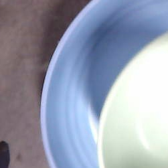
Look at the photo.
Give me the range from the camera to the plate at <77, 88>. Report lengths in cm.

Roughly 20.8 cm.

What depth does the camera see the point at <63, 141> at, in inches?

Roughly 8.2 in.

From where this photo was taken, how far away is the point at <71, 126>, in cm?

Roughly 21.2 cm.

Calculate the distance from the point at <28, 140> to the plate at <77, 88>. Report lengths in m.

Roughly 0.055 m.

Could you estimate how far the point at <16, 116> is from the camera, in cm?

Roughly 22.3 cm.

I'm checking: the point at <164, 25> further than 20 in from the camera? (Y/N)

N.

